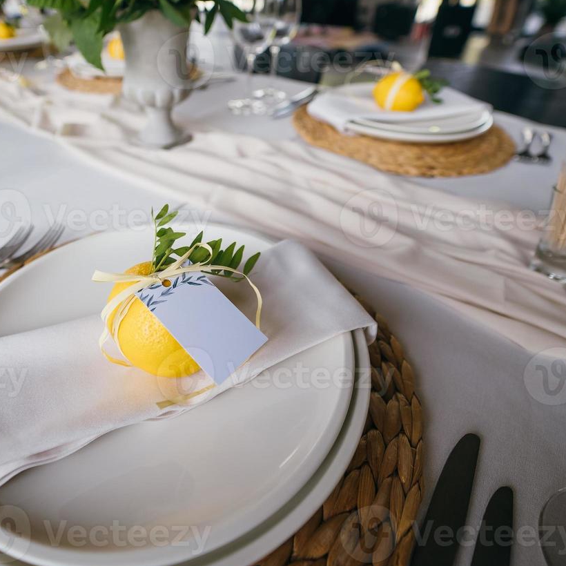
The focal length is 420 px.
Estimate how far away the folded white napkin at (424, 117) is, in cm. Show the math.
Edges: (309, 104), (491, 113)
True size ≈ 32.4 cm
Size in the image = √((491 - 309)² + (113 - 104)²) = 182 px
Distance = focal length · true size / size in the image = 420 · 32.4 / 182 = 74.8 cm
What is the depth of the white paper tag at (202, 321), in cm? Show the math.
Edges: (154, 284), (234, 371)
True size ≈ 8.0 cm
Size in the image = √((234 - 154)² + (371 - 284)²) = 118 px
Distance = focal length · true size / size in the image = 420 · 8.0 / 118 = 28.5 cm
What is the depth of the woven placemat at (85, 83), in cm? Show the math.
Edges: (56, 77), (122, 88)
True size ≈ 16.0 cm
Size in the image = √((122 - 56)² + (88 - 77)²) = 67 px
Distance = focal length · true size / size in the image = 420 · 16.0 / 67 = 100.3 cm
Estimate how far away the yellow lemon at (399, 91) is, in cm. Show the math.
Edges: (372, 91), (424, 91)
True size ≈ 9.1 cm
Size in the image = 424 - 372 = 52 px
Distance = focal length · true size / size in the image = 420 · 9.1 / 52 = 73.5 cm
